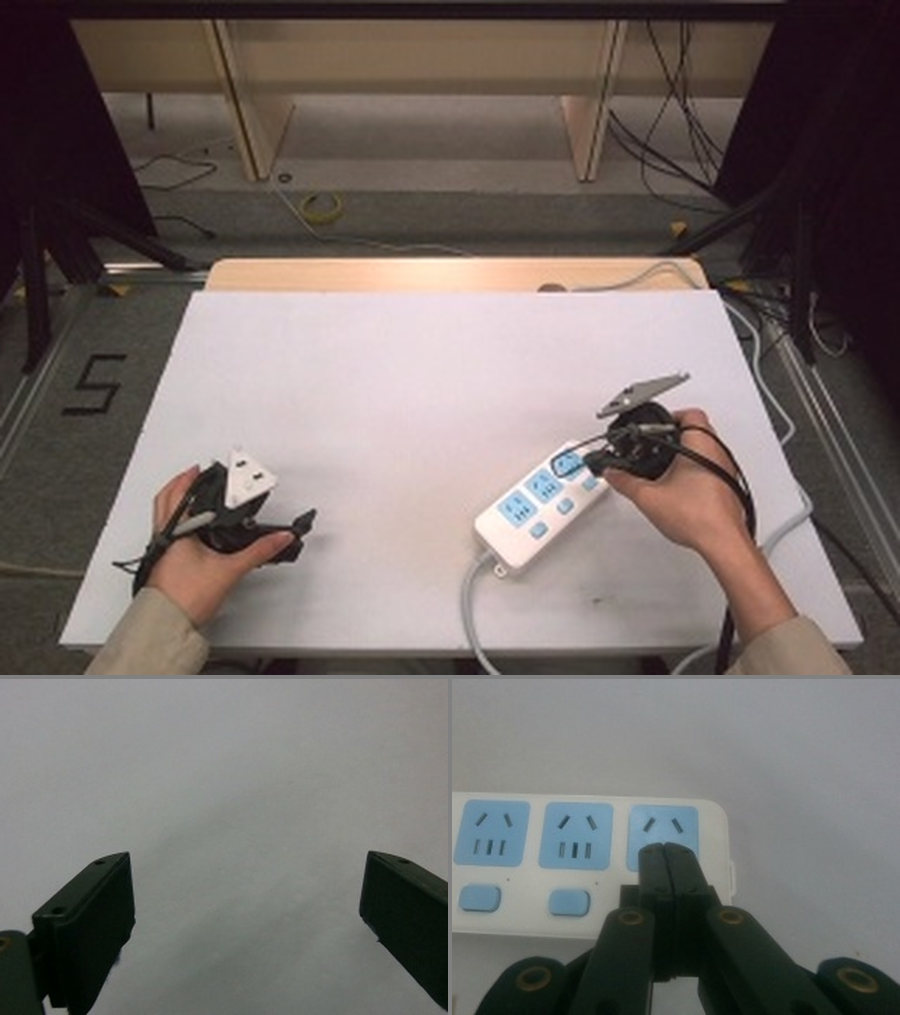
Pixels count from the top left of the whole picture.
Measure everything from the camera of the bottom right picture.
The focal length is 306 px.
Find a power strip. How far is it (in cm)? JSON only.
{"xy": [550, 861], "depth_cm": 14.6}
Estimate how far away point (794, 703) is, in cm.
20.7
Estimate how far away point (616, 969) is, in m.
0.06
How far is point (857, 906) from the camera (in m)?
0.17
